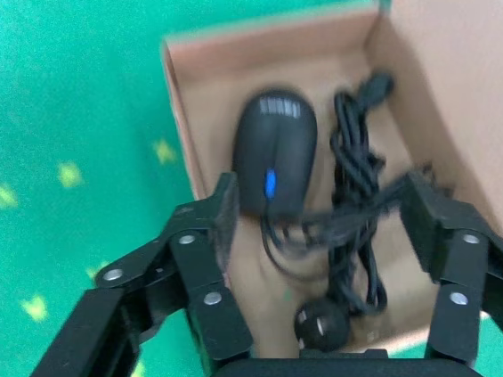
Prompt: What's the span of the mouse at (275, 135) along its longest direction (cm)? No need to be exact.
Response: 10 cm

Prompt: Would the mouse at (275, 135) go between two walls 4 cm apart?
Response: No

